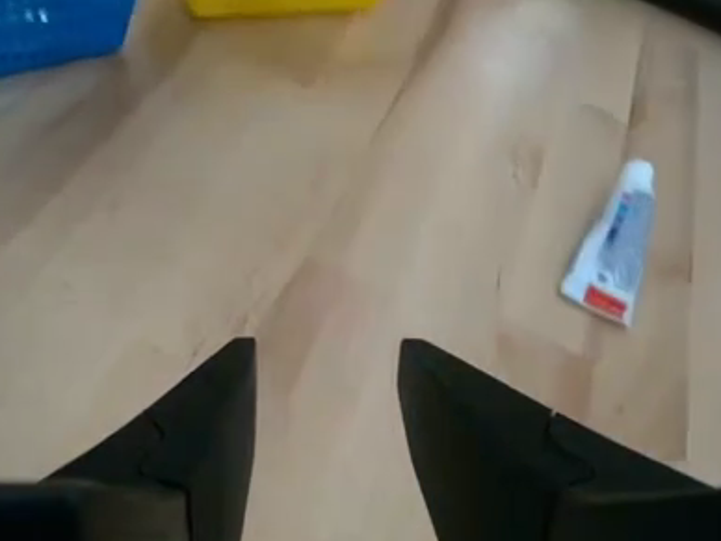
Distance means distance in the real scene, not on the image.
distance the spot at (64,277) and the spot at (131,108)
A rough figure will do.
10 centimetres
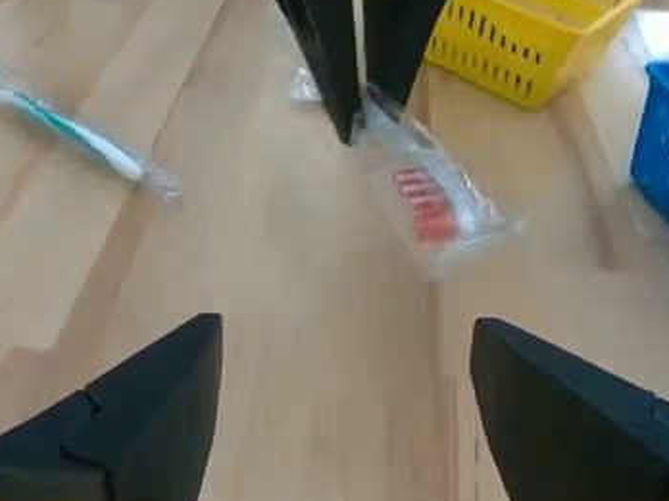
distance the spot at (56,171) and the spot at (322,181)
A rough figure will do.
12 centimetres
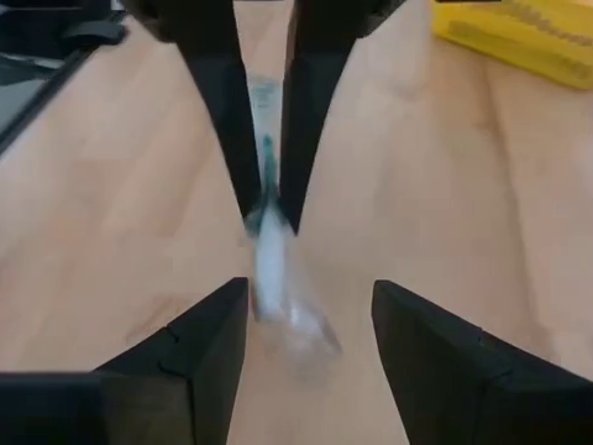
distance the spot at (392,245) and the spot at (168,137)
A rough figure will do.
17 centimetres
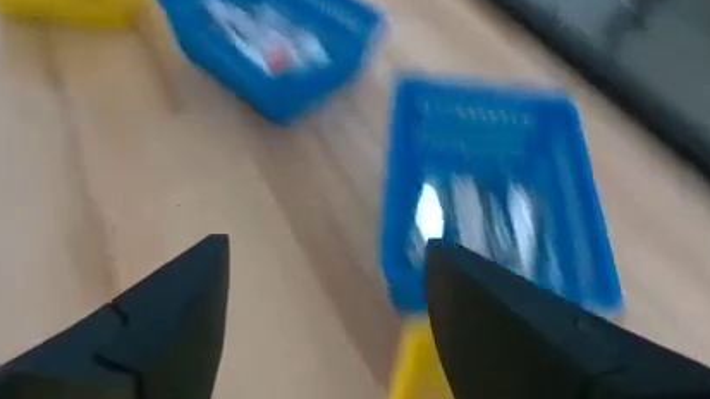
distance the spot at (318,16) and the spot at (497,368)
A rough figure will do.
41 centimetres
